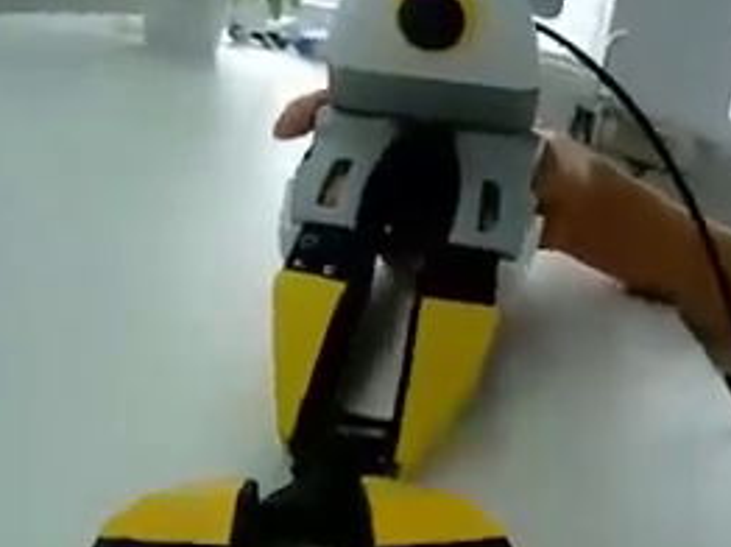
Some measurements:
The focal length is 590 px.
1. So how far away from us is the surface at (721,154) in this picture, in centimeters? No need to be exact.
About 208 centimeters from the camera.
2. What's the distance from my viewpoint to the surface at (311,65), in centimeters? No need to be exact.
The surface at (311,65) sits about 105 centimeters away.
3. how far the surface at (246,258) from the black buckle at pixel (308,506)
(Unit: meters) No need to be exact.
Around 0.14 meters.
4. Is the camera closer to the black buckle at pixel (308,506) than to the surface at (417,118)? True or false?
True
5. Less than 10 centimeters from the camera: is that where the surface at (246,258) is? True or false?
False
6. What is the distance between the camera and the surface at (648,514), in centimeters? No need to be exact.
Approximately 15 centimeters.
